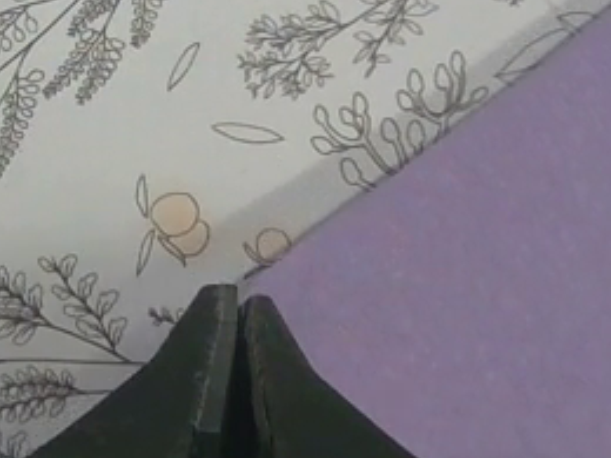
lens-to-spot at pixel x=487, y=165 distance - 0.18 m
more distant of the spot at pixel x=264, y=259 / the spot at pixel x=325, y=391 - the spot at pixel x=264, y=259
distance between the spot at pixel x=487, y=165 and the spot at pixel x=325, y=391 - 0.10 m
camera-to-spot at pixel x=313, y=83 distance - 0.18 m
range the spot at pixel x=278, y=327 to the spot at pixel x=71, y=1 - 0.09 m
